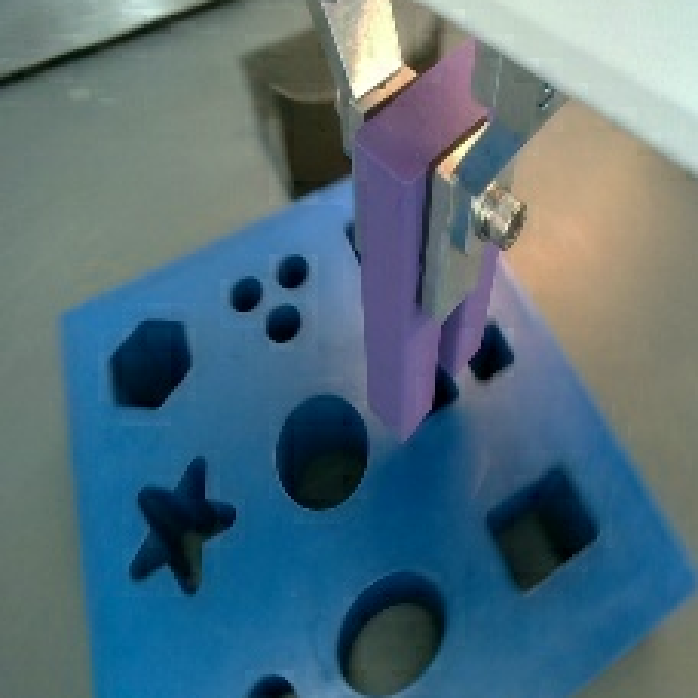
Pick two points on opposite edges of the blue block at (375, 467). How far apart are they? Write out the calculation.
Real span ~ 24.4 cm
Endpoints: (77, 496), (616, 445)
Apparent span = sqrt((616 - 77)**2 + (496 - 445)**2) = 541 px
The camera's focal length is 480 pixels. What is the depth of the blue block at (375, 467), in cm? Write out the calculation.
Distance from the camera = focal length * real span / apparent span = 480 * 24.4 / 541 = 21.6 cm
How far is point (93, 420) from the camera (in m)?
0.227
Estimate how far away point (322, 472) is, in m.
0.261
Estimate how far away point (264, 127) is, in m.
0.387
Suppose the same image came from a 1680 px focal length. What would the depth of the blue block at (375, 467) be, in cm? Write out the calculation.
Distance from the camera = focal length * real span / apparent span = 1680 * 24.4 / 541 = 75.8 cm
